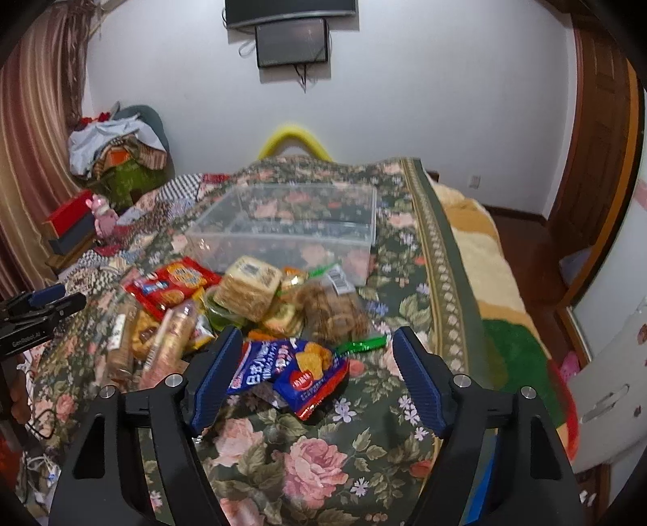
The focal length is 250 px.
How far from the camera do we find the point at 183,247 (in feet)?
1.370

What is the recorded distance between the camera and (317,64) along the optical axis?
1065 millimetres

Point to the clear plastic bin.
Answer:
(291,227)

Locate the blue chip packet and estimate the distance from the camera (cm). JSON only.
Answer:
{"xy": [291, 372], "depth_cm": 16.9}

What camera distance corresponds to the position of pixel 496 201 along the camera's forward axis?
1.513m

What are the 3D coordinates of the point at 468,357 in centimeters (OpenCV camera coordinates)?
(15.5, 9.0, 20.9)

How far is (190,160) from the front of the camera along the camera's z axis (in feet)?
4.852

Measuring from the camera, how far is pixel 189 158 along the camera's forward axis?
4.816 feet

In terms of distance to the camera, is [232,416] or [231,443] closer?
[231,443]

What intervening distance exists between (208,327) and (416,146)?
1.568 m

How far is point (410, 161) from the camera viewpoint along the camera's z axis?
2.111 feet

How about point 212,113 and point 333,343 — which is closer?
point 333,343

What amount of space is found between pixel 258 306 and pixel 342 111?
140.9 centimetres

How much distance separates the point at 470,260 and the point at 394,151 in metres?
1.308

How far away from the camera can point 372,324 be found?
0.795 feet

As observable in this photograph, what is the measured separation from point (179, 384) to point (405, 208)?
0.476m

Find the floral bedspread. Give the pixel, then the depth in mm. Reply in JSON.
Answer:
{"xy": [324, 457], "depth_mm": 146}

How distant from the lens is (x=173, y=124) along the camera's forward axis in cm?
129.5

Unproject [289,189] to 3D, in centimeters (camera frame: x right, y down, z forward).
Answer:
(-4.5, -13.3, 40.8)
